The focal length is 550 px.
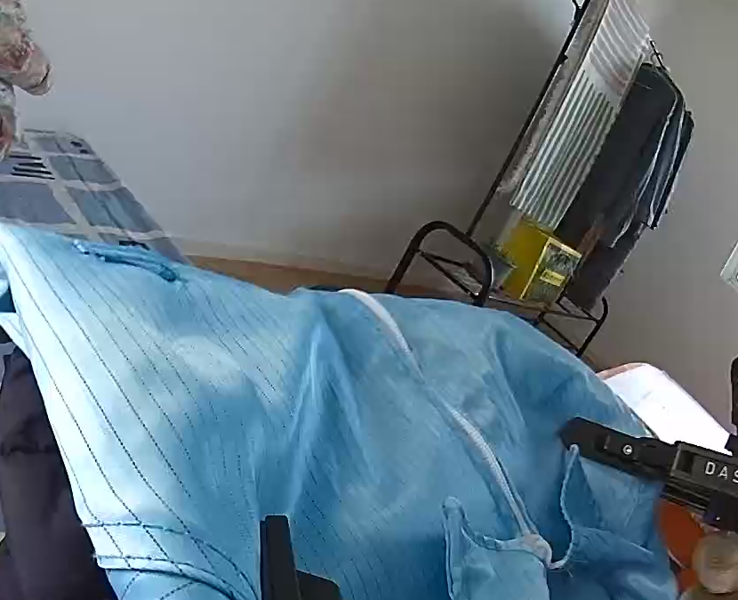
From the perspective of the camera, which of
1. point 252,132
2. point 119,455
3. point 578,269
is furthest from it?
point 578,269

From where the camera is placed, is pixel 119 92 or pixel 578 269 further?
pixel 578 269

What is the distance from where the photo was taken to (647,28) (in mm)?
1757

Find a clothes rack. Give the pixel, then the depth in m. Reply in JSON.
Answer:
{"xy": [597, 132], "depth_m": 1.881}

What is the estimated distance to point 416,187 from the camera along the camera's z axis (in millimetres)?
2008

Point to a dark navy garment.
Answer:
[35, 543]

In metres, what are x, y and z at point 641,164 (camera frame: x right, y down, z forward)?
(1.068, -0.548, 1.895)

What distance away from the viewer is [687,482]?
21.5 cm

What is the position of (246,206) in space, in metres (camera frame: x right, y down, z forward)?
(-0.348, -0.281, 1.575)

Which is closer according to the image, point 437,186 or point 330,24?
point 330,24

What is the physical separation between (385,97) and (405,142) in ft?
0.681

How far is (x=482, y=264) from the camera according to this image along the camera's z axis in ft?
5.737

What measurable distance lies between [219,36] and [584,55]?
1.117 meters

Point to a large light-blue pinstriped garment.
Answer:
(292, 433)

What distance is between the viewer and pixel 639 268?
9.458 feet

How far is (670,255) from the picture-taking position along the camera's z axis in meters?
2.807

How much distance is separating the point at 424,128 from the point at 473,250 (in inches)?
18.19

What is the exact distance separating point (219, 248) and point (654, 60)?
1.932 m

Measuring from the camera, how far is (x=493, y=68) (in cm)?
191.1

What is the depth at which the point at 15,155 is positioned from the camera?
0.849 meters
